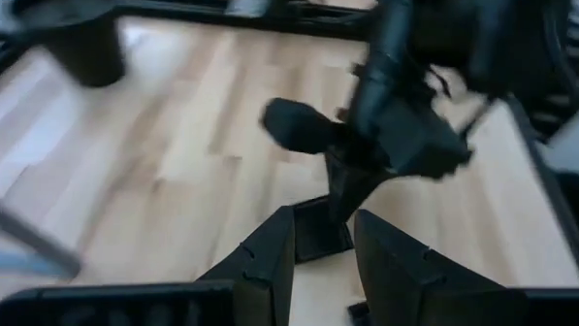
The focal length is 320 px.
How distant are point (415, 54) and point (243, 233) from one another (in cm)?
22.6

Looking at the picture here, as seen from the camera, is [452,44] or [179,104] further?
[179,104]

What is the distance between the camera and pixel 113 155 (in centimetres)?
37.8

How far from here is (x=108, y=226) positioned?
319mm

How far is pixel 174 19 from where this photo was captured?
0.574 meters

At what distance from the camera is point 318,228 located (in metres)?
0.312

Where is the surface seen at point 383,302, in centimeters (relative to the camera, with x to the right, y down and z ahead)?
(2.4, 3.5, 7.8)

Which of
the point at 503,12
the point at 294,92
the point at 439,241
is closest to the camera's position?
the point at 503,12

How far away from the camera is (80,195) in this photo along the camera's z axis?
1.117ft

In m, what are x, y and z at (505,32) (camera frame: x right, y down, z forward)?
(0.118, -0.071, 0.167)

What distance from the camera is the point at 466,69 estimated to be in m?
0.193

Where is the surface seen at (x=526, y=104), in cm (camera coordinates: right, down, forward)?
(43.0, -10.7, 55.3)

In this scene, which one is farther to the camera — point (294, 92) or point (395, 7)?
point (294, 92)

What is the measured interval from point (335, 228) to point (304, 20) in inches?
15.36

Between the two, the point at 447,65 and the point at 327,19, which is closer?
the point at 447,65

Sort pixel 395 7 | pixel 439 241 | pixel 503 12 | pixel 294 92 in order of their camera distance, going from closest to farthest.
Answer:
1. pixel 503 12
2. pixel 395 7
3. pixel 439 241
4. pixel 294 92

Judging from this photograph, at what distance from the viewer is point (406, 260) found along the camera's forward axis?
0.068 metres

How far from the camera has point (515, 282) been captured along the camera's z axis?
0.986 feet

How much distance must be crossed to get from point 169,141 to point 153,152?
0.024m

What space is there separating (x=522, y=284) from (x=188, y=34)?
58.5 centimetres

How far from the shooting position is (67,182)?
0.350m

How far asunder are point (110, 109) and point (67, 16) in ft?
0.374

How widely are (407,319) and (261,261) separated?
0.034 m
